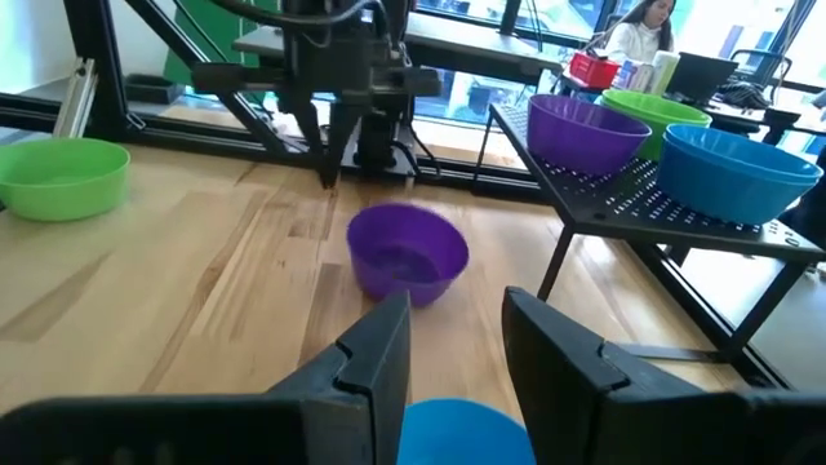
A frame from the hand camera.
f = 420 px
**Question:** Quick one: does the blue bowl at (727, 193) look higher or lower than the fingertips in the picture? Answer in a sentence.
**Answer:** The blue bowl at (727, 193) is higher in the picture.

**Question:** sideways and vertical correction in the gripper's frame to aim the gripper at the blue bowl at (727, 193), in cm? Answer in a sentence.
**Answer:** Aligning the claw with the blue bowl at (727, 193) in the tool frame takes 23.6cm right and 3.0cm down.

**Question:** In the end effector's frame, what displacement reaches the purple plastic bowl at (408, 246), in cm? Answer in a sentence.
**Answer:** The TCP reaches the purple plastic bowl at (408, 246) after a tool-frame translation of 2.4cm left, 11.7cm down and 32.9cm forward.

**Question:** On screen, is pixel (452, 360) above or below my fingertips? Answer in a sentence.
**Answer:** Pixel (452, 360) appears below the fingertips in the image.

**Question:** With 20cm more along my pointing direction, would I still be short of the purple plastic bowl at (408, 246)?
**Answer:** Yes

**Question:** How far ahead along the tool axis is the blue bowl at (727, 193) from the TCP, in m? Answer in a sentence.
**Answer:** Ignoring sideways offset, the blue bowl at (727, 193) is ahead of the fingertips along the tool axis by 0.229m.

